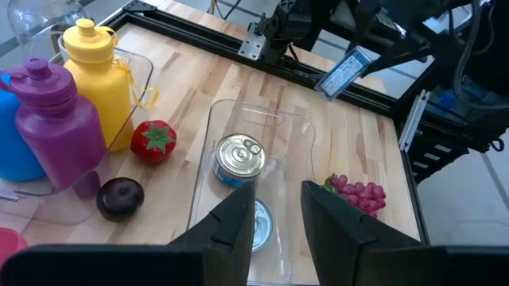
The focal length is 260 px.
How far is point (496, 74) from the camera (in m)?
0.570
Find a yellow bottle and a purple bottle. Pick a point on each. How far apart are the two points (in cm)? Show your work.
Yellow bottle: at (101, 75), depth ≈ 30.9 cm
Purple bottle: at (57, 116), depth ≈ 25.3 cm
Gap in the image plane ≈ 5.6 cm
Depth gap = 30.9 − 25.3 = 5.6 cm
Straight-line distance = √(gap in the image plane² + depth gap²) = √(5.6² + 5.6²) = 7.9 cm
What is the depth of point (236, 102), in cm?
55.8
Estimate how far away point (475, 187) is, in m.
1.945
